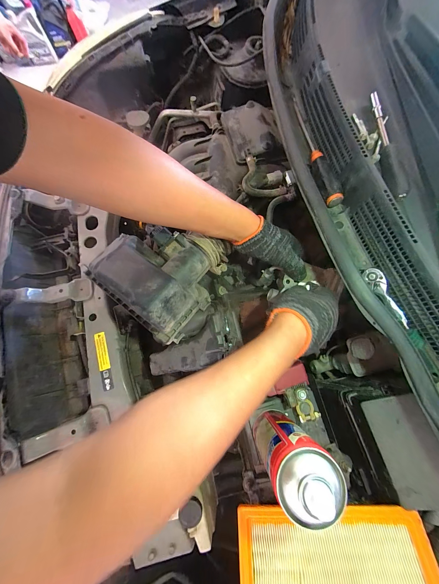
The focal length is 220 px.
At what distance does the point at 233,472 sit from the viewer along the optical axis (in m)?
0.54

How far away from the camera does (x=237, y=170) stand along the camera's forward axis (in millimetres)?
468

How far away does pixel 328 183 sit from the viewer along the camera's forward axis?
13.16 inches

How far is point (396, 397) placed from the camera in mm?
299

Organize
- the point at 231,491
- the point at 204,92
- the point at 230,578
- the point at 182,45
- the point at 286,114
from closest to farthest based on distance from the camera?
the point at 286,114, the point at 230,578, the point at 231,491, the point at 182,45, the point at 204,92

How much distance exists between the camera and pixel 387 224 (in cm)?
29.0

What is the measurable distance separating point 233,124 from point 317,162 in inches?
9.45

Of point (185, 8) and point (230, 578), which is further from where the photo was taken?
point (185, 8)

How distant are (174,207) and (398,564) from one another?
518 mm

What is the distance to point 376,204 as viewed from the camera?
0.30 m

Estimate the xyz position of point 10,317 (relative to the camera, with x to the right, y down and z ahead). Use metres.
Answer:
(-0.401, 0.050, 0.419)

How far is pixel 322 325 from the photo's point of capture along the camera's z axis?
27.7 centimetres

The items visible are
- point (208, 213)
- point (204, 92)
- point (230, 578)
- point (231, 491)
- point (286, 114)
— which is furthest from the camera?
point (204, 92)

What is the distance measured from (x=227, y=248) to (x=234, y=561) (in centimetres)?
63.3

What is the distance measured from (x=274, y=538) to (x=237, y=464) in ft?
0.92

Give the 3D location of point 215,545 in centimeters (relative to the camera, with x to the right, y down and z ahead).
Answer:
(-0.8, 54.0, 46.5)

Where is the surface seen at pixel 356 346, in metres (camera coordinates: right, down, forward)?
(0.224, 0.089, 0.358)

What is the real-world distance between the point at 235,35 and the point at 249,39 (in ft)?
0.13

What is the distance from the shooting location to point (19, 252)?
480mm

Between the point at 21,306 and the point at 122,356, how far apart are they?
0.23 meters

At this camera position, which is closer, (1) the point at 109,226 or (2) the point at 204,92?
(1) the point at 109,226

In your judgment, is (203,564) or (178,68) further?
(178,68)

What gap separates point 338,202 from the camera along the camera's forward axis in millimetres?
335
